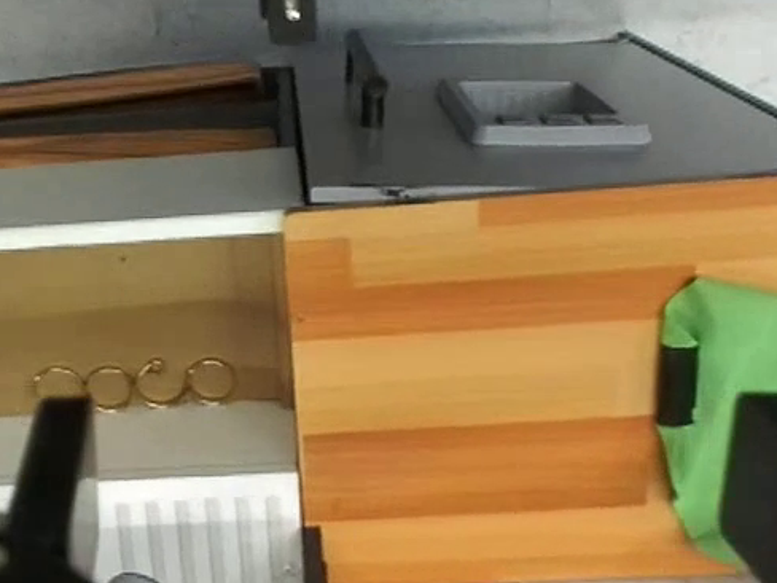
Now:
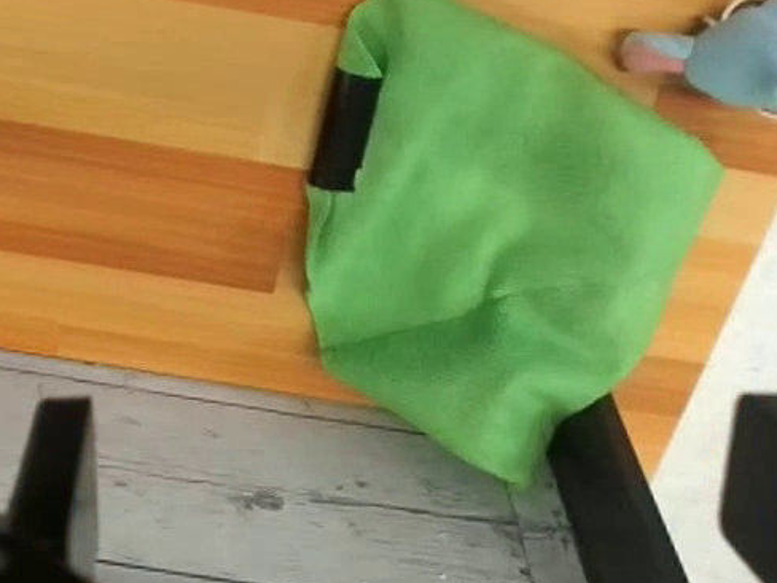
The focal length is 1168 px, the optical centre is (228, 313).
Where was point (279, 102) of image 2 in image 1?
[625, 375]
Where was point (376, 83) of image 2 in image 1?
[694, 349]
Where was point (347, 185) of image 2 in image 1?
[688, 420]
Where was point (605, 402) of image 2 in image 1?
out of view
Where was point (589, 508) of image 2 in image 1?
out of view
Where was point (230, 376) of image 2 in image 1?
[619, 574]
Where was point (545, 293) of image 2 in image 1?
out of view
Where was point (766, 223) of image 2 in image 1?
out of view
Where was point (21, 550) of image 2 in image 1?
on the gripper
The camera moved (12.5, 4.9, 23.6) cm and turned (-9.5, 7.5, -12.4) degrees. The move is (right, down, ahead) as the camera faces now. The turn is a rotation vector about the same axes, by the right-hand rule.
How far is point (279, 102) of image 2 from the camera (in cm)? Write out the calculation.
Match in image 1: (625, 375)
Lens distortion: small
Without the rotation = (625, 375) rotated by (9.5, -7.5, 12.4) degrees = (460, 248)
Disparity in x = 460 − 279 = 181 px
Pixels from centre = 460 − 228 = 232 px
Depth = (focal length × move right − pixels from centre × move ahead) / disparity = (1168 × 12.5 − 232 × 23.6) / 181 = (14600 − 5475.2) / 181 = 9124.8 / 181 = 50.4 cm
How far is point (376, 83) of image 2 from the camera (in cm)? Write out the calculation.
Match in image 1: (694, 349)
Lens distortion: small
Without the rotation = (694, 349) rotated by (9.5, -7.5, 12.4) degrees = (529, 238)
Disparity in y = 238 − 83 = 155 px
Pixels from centre = 238 − 313 = -75 px
Depth = (focal length × move down − pixels from centre × move ahead) / disparity = (1168 × 4.9 − (-75) × 23.6) / 155 = (5723.2 − (-1770)) / 155 = 7493.2 / 155 = 48.3 cm
